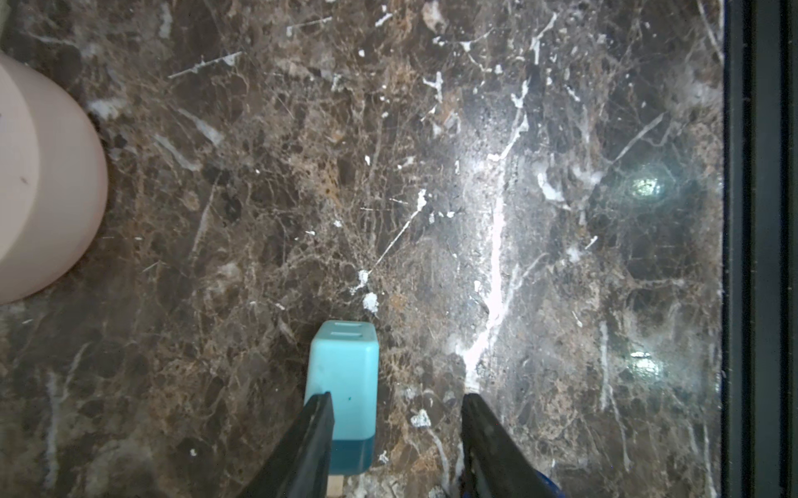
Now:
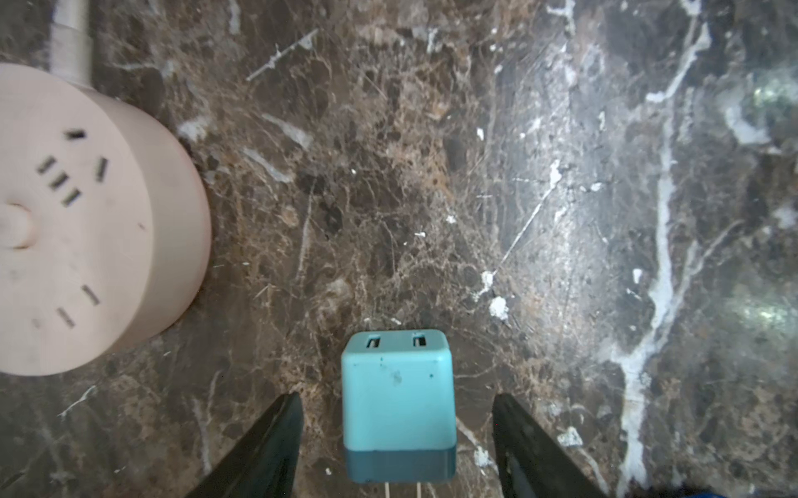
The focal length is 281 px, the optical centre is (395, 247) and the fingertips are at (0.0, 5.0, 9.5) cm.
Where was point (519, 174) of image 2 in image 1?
[395, 196]
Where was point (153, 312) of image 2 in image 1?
[19, 271]
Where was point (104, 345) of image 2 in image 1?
out of view
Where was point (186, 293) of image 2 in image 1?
[65, 258]
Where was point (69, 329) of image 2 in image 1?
out of view
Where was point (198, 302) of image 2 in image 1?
[77, 270]
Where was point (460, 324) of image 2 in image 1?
[337, 314]
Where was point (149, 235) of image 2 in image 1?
[31, 190]
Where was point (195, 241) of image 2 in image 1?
[85, 207]
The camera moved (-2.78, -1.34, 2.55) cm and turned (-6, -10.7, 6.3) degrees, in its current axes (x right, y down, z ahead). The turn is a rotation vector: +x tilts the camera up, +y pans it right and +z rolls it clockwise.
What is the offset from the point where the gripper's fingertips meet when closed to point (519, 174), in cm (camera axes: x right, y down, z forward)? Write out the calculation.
Match in image 1: (395, 196)
Lens distortion: small
With the camera's turn undone = (395, 196) rotated by (6, 10.7, -6.3) degrees = (441, 161)
Parallax in x = 441 - 519 = -78 px
Pixels from centre = 441 - 395 = 46 px
Depth = (focal length * move right - pixels from centre * move ahead) / parallax = (281 * (-2.78) - 46 * 2.55) / (-78) = (-781.18 - 117.3) / (-78) = -898.48 / (-78) = 11.5 cm
Right of the camera ~ 5.1 cm
Down from the camera ~ -2.8 cm
From the fingertips = (right, down, depth) - fingertips = (5.1, -2.8, 11.5) - (0.0, 5.0, 9.5) = (5.1, -7.8, 2.0) cm
Between the fingers? no
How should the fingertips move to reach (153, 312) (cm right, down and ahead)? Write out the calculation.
Match in image 1: (19, 271)
Lens distortion: small
With the camera's turn undone = (19, 271) rotated by (6, 10.7, -6.3) degrees = (142, 270)
Parallax in y = 270 - 312 = -42 px
Pixels from centre = 270 - 247 = 23 px
Depth = (focal length * move down - pixels from centre * move ahead) / parallax = (281 * (-1.34) - 23 * 2.55) / (-42) = (-376.54 - 58.65) / (-42) = -435.19 / (-42) = 10.4 cm
Right of the camera = (x - centre x) * depth / focal length = (153 - 395) * 10.4 / 281 = -9.0 cm
Down from the camera = (y - centre y) * depth / focal length = (312 - 247) * 10.4 / 281 = 2.4 cm
From the fingertips = (right, down, depth) - fingertips = (-9.0, 2.4, 10.4) - (0.0, 5.0, 9.5) = (-9.0, -2.6, 0.9) cm
Between the fingers? no
